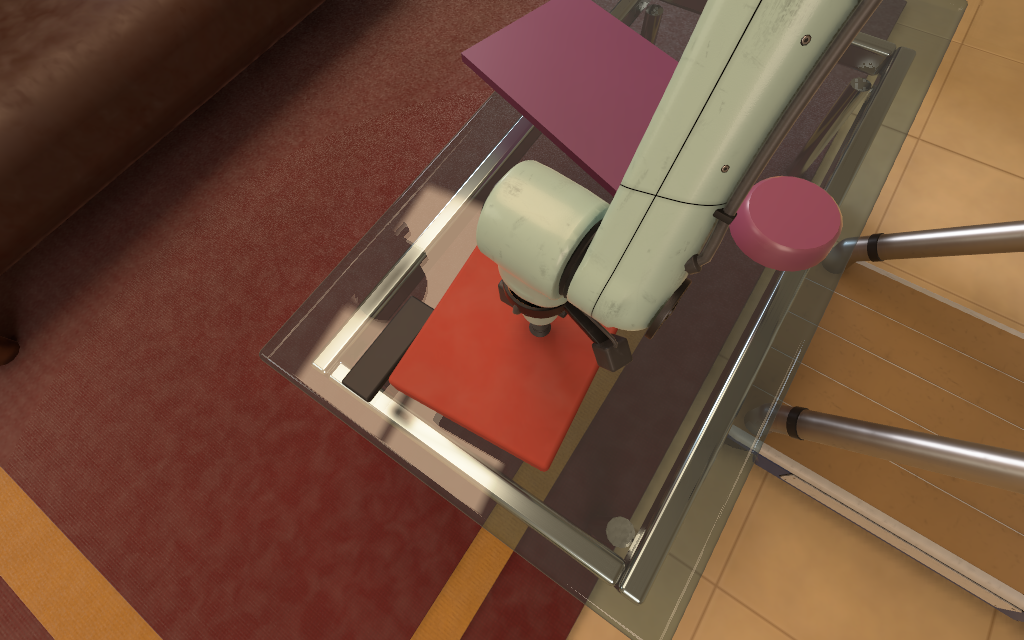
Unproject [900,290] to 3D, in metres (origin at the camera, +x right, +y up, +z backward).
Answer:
(0.836, 0.063, -0.991)

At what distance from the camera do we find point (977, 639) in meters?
0.865

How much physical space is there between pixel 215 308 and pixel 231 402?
0.268 metres

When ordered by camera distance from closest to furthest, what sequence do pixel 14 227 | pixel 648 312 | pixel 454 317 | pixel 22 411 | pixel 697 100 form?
pixel 697 100, pixel 648 312, pixel 454 317, pixel 14 227, pixel 22 411

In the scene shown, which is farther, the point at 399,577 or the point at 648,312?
the point at 399,577

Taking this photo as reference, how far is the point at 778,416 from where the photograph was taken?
812mm

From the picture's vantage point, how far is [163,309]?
120.4 centimetres

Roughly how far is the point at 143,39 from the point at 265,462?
0.989 m

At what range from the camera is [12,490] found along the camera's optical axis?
1048 millimetres

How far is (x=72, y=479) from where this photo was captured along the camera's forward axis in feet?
3.433

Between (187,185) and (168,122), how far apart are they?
24.2 cm

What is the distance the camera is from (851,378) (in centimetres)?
92.4

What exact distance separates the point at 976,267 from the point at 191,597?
1960 mm

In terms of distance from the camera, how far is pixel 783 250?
63.8 cm

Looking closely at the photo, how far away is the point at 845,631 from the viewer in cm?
88.0

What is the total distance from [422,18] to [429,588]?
172.5 cm

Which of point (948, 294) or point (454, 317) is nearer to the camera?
point (454, 317)

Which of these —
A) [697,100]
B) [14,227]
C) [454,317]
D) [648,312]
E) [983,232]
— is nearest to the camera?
[697,100]

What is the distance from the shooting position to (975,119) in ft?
4.369

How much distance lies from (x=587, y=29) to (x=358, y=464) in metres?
1.012

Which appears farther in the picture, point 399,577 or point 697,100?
point 399,577

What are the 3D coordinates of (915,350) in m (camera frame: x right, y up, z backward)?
(0.823, -0.062, -0.939)

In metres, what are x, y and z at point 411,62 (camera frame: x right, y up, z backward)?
(-0.330, 0.846, -1.514)
